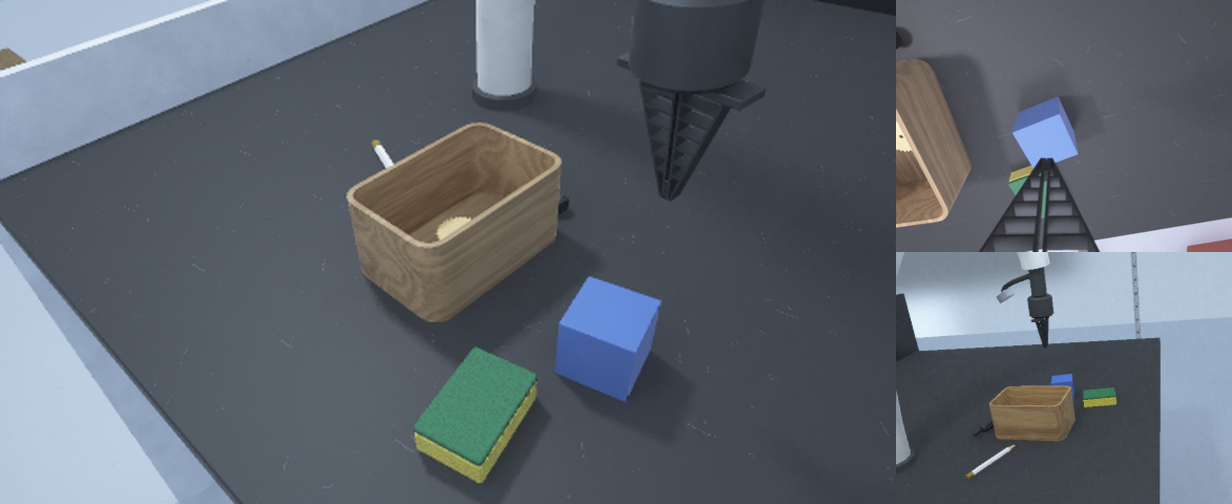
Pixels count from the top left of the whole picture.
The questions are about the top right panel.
At what distance from the camera does the block at (1045, 132) appear?

27 cm

At what distance from the camera does point (1164, 191) appear?

40 cm

At what distance from the camera does point (1136, 120) appear?

33 cm

At what distance from the camera does point (1218, 244) appear?

172 cm

At what distance from the camera does point (977, 117) appear?

32 cm

At what distance from the camera does point (1149, 142) appear?

35 cm

In three-dimensional space, how far apart are point (1163, 248) and the block at (1045, 132)?

194 cm

Of point (1163, 248) and point (1104, 53), which sits deeper in the scene?

Point (1163, 248)

